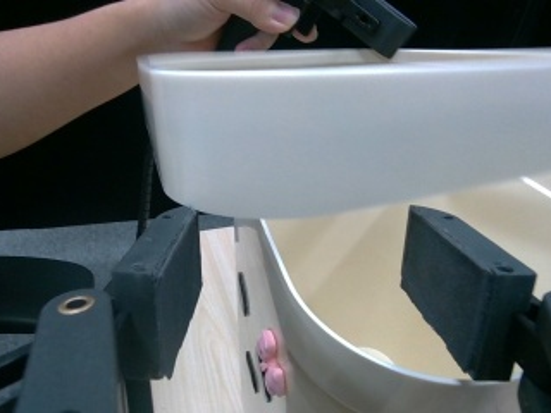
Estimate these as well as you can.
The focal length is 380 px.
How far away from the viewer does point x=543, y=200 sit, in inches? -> Approximately 7.8 inches.
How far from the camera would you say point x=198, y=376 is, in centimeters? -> Depth: 39.1 centimeters.
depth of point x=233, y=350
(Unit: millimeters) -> I'd say 421 millimeters.
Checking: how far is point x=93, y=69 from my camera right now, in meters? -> 0.282 meters or so.
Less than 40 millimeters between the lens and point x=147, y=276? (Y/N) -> N.
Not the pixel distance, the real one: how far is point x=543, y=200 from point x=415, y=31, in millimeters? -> My estimate is 1372 millimeters.
